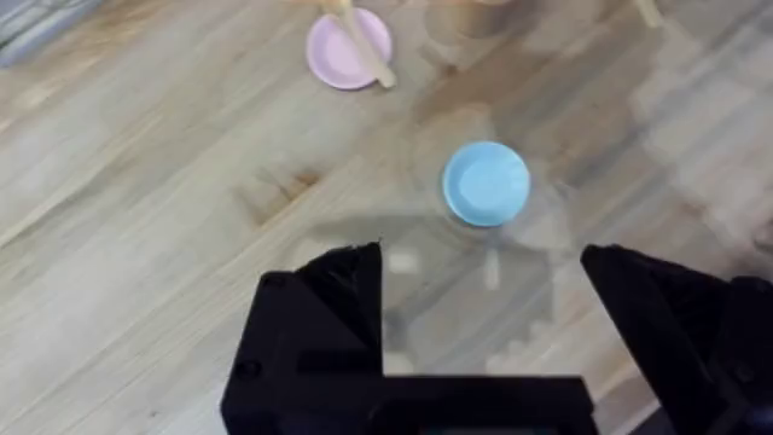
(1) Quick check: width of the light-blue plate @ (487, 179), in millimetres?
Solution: approx. 80 mm
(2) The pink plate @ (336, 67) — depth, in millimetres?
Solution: approx. 421 mm
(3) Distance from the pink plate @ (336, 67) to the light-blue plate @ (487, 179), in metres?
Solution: approx. 0.179 m
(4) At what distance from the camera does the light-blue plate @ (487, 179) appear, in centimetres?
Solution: approx. 41.1 cm
